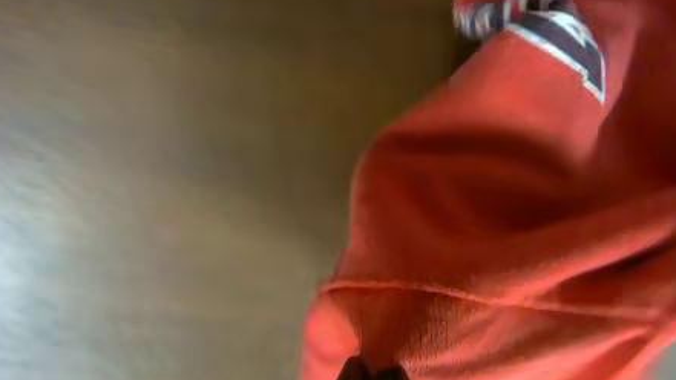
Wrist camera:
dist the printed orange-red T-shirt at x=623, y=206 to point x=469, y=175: 56 millimeters
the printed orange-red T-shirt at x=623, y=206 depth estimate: 157 millimeters
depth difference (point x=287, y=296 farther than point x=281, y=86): 31 millimeters
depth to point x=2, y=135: 159 millimeters
